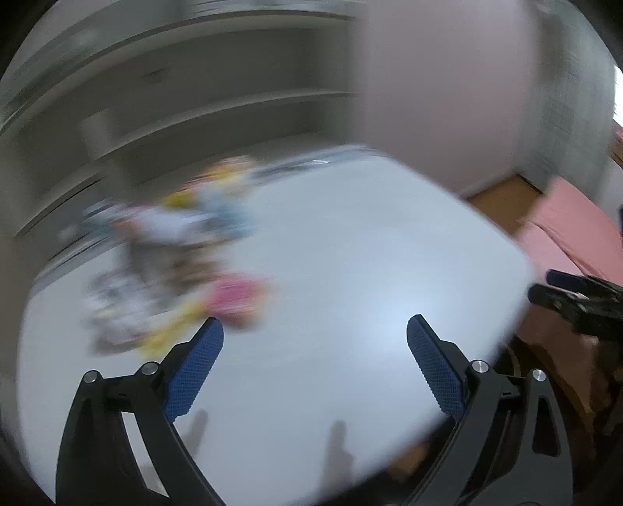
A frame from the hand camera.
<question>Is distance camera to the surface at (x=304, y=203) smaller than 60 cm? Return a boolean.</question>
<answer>true</answer>
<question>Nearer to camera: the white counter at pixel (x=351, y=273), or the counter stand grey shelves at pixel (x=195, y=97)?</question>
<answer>It's the white counter.</answer>
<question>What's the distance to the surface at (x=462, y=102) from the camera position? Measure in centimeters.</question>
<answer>The camera is 80.5 cm from the surface at (x=462, y=102).</answer>
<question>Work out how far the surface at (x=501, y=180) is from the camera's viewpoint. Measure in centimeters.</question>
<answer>Depth: 167.6 cm.</answer>
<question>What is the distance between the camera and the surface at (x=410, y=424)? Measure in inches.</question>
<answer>5.3 in, roughly.</answer>
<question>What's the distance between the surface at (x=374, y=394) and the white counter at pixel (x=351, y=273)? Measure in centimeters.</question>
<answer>Straight line: 12.4 cm.</answer>
